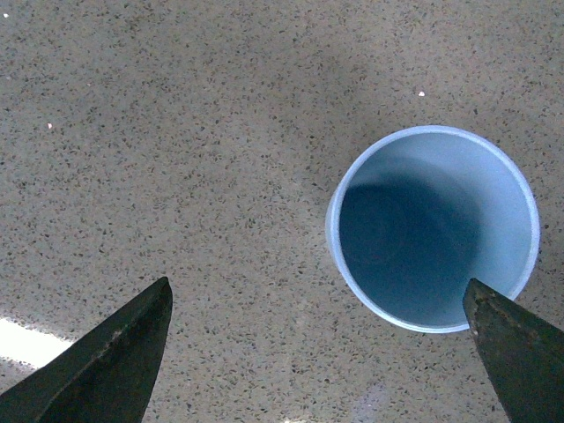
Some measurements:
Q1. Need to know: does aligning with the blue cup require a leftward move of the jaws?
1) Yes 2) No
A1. 2

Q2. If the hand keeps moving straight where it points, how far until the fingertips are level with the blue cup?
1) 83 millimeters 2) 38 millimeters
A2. 1

